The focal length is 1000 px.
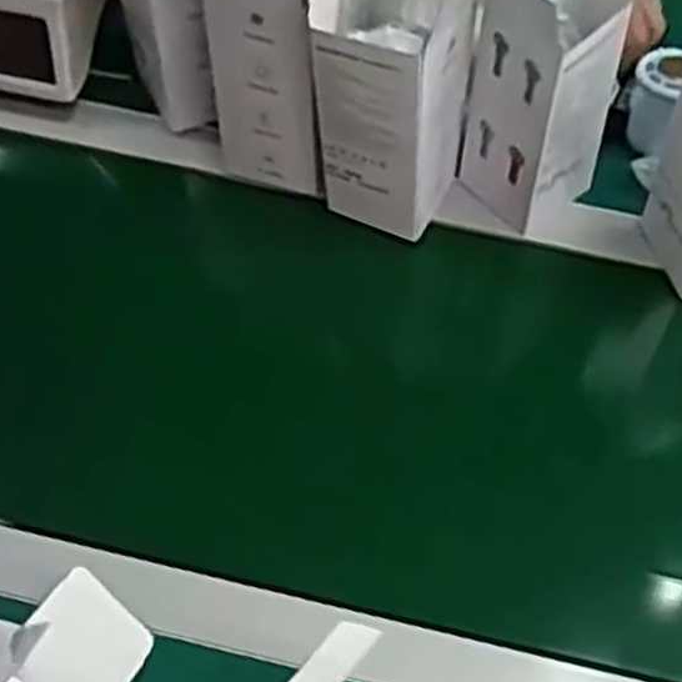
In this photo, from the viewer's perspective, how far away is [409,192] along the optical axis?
695mm

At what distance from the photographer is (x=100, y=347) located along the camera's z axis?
3.274ft

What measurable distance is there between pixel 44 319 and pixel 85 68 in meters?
0.287

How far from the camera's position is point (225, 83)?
2.301 ft

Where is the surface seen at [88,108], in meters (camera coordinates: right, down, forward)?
(-0.191, -0.174, 0.810)

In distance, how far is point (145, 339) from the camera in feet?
3.224

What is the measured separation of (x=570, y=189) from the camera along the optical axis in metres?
0.738

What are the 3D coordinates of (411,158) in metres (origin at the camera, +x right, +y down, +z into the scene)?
(0.047, -0.116, 0.665)

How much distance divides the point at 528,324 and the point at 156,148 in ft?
1.083

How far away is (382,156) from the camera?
2.225 ft

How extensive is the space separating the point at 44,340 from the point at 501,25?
571mm

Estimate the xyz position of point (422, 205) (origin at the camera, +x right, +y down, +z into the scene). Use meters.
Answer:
(0.058, -0.093, 0.717)

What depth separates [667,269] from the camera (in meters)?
0.711

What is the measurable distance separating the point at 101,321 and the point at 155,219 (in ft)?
0.447

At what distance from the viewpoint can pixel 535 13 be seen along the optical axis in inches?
24.00

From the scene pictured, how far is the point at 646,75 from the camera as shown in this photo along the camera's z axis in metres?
0.749
